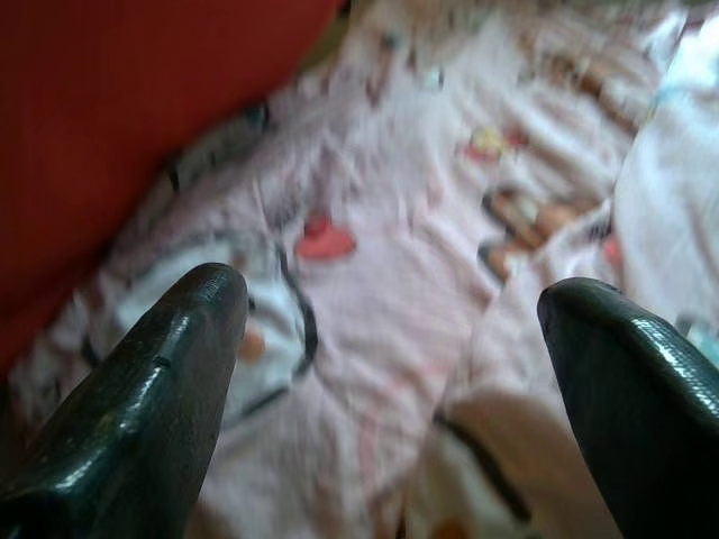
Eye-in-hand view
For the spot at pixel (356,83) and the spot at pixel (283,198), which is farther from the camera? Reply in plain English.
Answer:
Looking at the spot at pixel (356,83) and the spot at pixel (283,198), the one further back is the spot at pixel (356,83).
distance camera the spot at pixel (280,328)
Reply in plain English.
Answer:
Along the camera's viewing axis, the spot at pixel (280,328) is 13.8 inches out.
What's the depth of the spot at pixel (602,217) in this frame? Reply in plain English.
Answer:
Seen from the camera, the spot at pixel (602,217) lies at a depth of 16.9 inches.
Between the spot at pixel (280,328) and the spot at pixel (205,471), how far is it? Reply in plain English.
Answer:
The real-world distance between the spot at pixel (205,471) and the spot at pixel (280,328) is approximately 10.7 inches.
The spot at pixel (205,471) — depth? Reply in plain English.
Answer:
The distance from the camera to the spot at pixel (205,471) is 3.2 inches.
